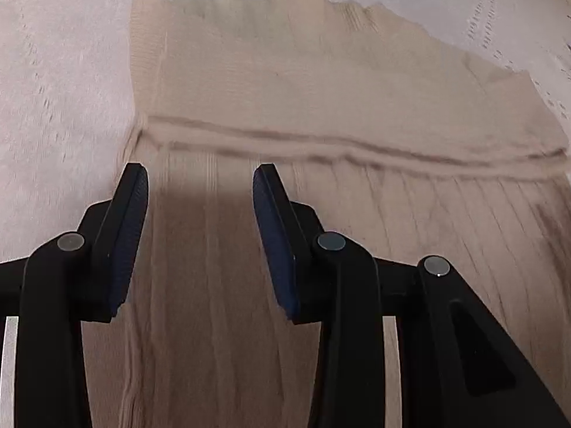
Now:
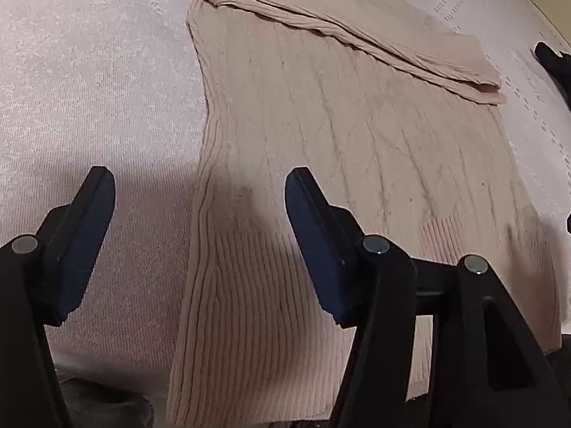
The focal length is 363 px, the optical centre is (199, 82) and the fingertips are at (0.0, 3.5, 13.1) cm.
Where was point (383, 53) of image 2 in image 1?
[419, 162]
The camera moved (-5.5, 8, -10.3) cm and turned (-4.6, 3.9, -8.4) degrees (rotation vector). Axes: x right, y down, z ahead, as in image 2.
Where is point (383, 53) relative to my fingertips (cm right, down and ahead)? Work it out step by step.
Match in image 1: (419, 162)
Lens distortion: too large to triangulate
Estimated depth ≈ 30.7 cm
Right of the camera ≈ 17.2 cm
Down from the camera ≈ -2.7 cm
From the fingertips = (right, down, depth) - fingertips = (17.2, -2.7, 30.7) - (0.0, 3.5, 13.1) = (17.2, -6.2, 17.6) cm
If I closed now, would that point be between the fingertips? no
